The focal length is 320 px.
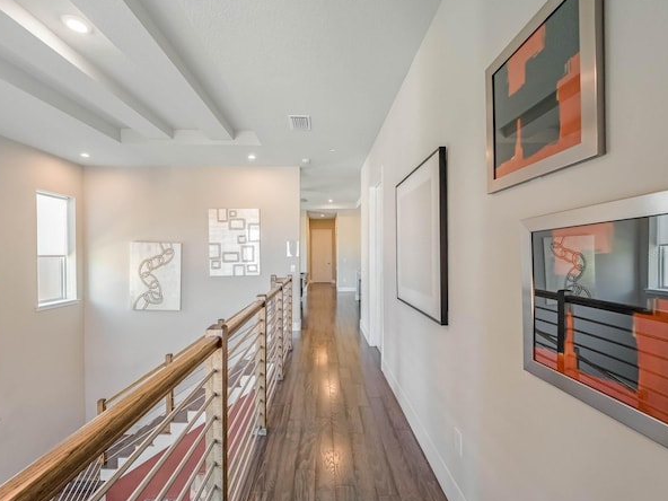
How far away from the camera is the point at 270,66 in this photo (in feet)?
7.83

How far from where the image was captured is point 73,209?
16.4 feet

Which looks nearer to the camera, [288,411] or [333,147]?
[288,411]

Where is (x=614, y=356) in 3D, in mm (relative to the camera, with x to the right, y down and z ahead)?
(647, 244, 753)

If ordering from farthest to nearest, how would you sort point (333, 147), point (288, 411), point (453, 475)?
point (333, 147) → point (288, 411) → point (453, 475)

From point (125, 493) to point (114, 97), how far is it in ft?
13.0

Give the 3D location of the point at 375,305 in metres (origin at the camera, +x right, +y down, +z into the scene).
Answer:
(0.55, 0.74, 4.35)

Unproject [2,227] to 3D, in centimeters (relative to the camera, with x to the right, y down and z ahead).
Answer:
(-392, -27, 377)

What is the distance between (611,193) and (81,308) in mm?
6451

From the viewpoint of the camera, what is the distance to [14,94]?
2696 mm

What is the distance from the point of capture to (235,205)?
5.27 metres

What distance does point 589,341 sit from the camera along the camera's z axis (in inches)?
32.6

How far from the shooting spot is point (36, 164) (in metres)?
4.24

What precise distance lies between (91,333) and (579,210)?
20.9 ft

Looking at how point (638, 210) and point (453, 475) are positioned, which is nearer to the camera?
point (638, 210)

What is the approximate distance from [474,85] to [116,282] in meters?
5.73

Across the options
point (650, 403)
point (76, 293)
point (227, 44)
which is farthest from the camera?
point (76, 293)

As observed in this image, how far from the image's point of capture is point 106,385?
16.6 feet

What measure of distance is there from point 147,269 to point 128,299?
0.61m

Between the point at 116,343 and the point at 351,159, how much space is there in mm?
4700

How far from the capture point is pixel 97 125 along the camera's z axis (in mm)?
3577

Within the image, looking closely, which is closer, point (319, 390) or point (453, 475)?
point (453, 475)

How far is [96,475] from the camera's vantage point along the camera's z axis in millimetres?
3582
